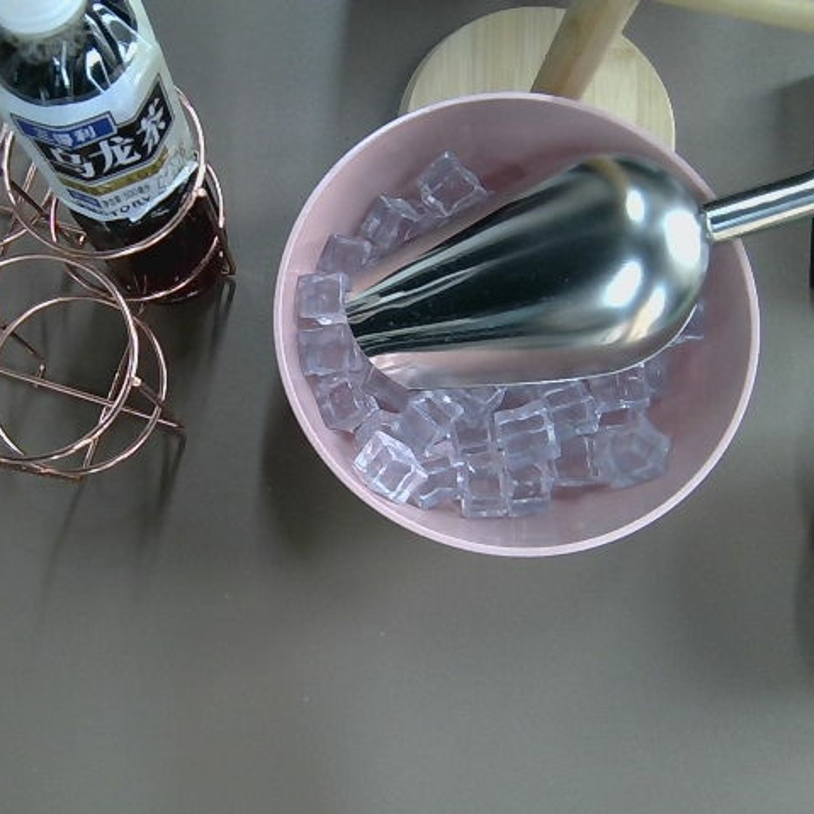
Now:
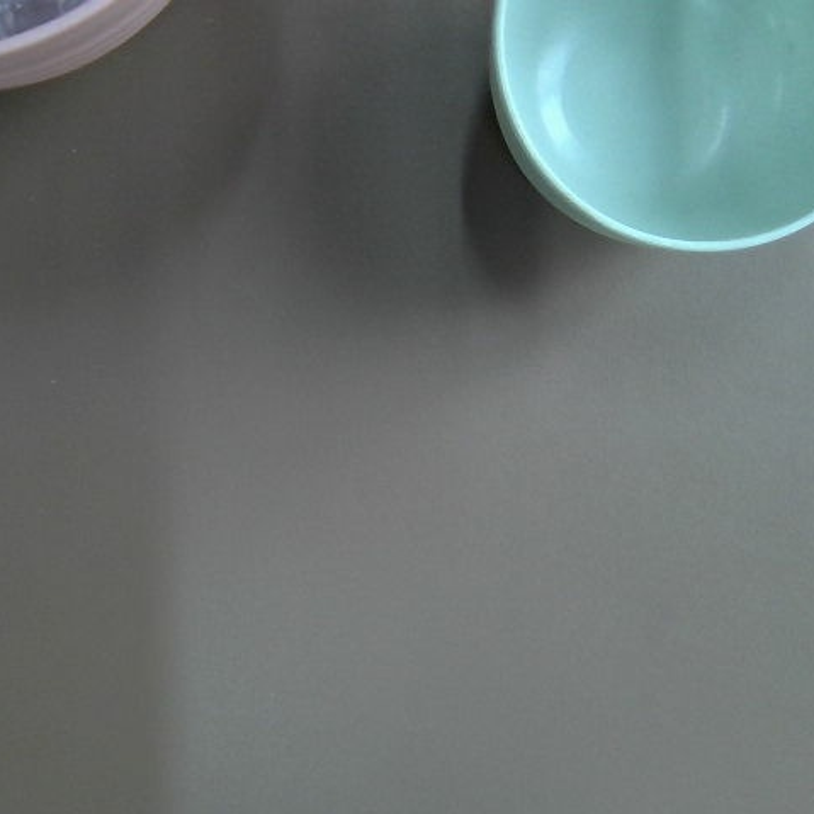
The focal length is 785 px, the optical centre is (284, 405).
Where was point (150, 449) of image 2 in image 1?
[540, 781]
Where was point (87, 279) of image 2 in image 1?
[502, 640]
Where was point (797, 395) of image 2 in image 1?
out of view
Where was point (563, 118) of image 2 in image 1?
out of view
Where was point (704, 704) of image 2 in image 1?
out of view
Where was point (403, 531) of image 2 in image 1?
out of view
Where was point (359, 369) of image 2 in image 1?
[710, 736]
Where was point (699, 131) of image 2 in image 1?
out of view
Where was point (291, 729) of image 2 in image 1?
out of view
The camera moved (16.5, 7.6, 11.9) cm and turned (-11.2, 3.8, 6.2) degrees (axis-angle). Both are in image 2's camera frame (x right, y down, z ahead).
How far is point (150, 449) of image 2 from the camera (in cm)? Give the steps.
Same point in image 1: (540, 781)
Lens distortion: small
With the camera's turn undone = (540, 781) rotated by (11.2, -3.8, -6.2) degrees = (497, 578)
Shift in x = 497 - 150 = 347 px
Pixels from centre = 497 - 284 = 213 px
Depth = (focal length · move right - pixels from centre · move ahead) / shift = (785 · 16.5 - 213 · 11.9) / 347 = (12952.5 - 2534.7) / 347 = 10417.8 / 347 = 30.0 cm
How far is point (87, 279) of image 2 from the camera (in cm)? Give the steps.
Same point in image 1: (502, 640)
Lens distortion: small
With the camera's turn undone = (502, 640) rotated by (11.2, -3.8, -6.2) degrees = (455, 457)
Shift in x = 455 - 87 = 368 px
Pixels from centre = 455 - 284 = 171 px
Depth = (focal length · move right - pixels from centre · move ahead) / shift = (785 · 16.5 - 171 · 11.9) / 368 = (12952.5 - 2034.9) / 368 = 10917.6 / 368 = 29.7 cm
